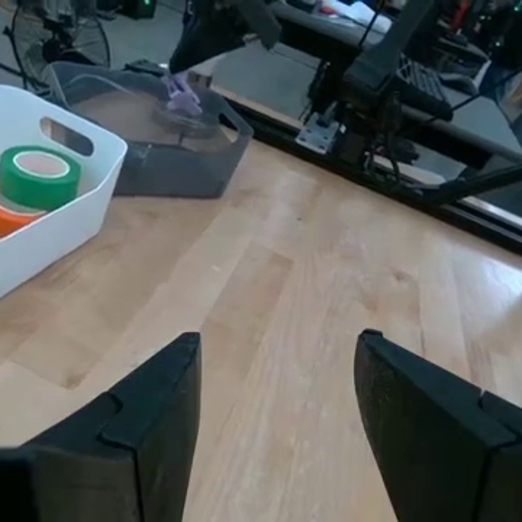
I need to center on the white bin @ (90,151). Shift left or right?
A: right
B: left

B

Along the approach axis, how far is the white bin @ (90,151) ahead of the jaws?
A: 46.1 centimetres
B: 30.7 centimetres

B

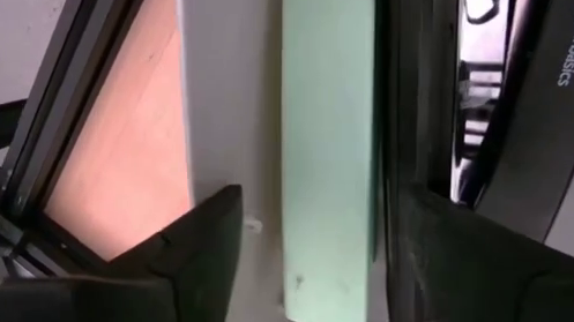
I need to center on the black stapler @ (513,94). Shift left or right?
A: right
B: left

A

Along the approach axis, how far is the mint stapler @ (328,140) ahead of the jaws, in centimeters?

0.5 centimetres

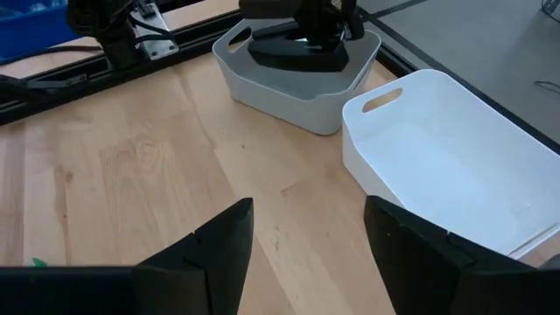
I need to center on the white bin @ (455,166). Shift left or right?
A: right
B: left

A

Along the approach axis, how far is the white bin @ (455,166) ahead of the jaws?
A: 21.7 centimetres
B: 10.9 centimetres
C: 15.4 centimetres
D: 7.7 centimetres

A

